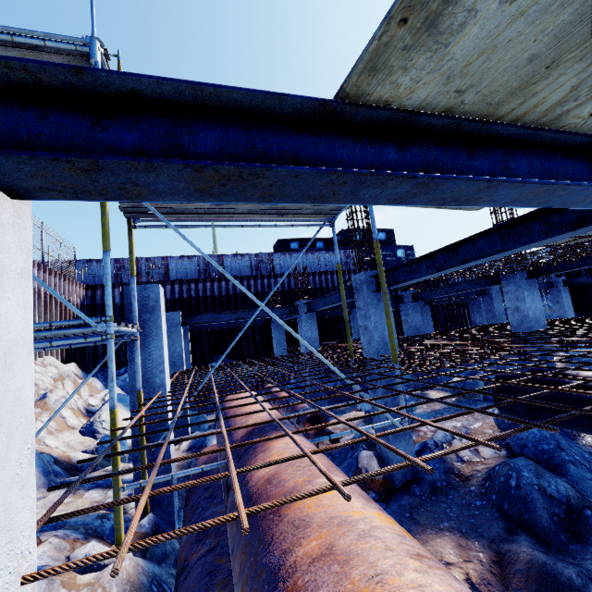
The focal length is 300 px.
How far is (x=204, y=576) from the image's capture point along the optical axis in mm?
3021

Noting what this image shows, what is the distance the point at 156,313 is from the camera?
5.52m

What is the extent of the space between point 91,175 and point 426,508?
23.9 feet

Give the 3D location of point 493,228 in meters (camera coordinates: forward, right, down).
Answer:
(4.01, 2.68, -0.91)

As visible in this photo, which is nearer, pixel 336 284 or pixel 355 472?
pixel 355 472

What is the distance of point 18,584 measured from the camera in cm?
109

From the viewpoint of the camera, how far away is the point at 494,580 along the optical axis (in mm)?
4113

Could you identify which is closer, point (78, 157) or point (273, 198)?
point (78, 157)

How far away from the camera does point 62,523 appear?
4.33m

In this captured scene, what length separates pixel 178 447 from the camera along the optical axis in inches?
373

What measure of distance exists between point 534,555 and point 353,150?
18.7 ft

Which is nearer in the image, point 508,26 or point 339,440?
point 508,26

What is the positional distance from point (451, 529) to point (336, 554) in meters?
4.96

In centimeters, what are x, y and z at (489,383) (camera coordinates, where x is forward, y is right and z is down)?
(1099, 720, 325)

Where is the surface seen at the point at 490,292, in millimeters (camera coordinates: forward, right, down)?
(14711, 9677, -161)

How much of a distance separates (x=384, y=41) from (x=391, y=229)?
3238 centimetres

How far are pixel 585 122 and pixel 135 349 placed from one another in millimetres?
5886

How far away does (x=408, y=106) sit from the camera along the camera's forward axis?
153 cm

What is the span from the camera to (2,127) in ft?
3.71

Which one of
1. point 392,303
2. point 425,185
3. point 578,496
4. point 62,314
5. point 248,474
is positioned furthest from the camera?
point 62,314

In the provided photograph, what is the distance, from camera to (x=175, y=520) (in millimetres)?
5105

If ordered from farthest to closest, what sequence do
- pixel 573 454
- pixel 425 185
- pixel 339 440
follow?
pixel 339 440
pixel 573 454
pixel 425 185

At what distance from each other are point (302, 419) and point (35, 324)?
6.94 m
